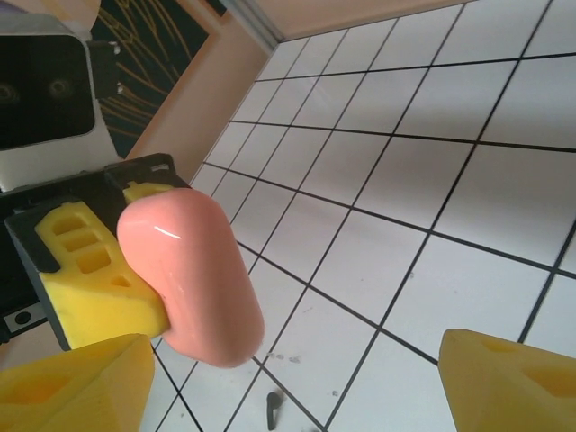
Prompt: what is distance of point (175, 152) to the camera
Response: About 0.741 m.

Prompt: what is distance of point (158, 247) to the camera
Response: About 0.100 m.

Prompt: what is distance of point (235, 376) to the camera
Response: About 0.400 m.

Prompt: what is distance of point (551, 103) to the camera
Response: About 0.311 m.

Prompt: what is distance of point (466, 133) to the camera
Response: About 0.353 m.

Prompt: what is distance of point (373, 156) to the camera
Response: About 0.420 m.

